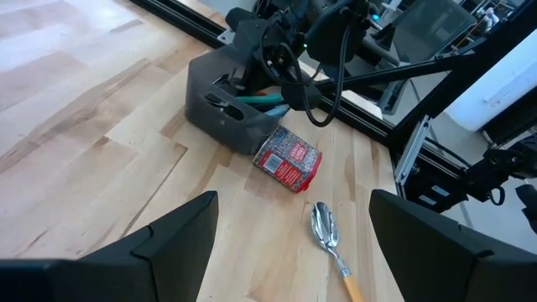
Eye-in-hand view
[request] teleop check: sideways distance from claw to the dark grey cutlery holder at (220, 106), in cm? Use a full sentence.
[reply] Taken left-right from the claw, the dark grey cutlery holder at (220, 106) is located 7.5 centimetres left.
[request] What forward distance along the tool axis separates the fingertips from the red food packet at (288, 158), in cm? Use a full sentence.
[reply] The approach depth from the fingertips to the red food packet at (288, 158) is about 24.4 centimetres.
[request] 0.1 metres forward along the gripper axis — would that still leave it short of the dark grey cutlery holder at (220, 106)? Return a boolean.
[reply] True
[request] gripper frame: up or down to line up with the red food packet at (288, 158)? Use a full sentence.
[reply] In the tool frame, the vertical direction toward the red food packet at (288, 158) is down.
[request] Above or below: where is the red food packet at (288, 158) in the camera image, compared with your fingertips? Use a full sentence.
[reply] In the camera image, the red food packet at (288, 158) is above the fingertips.
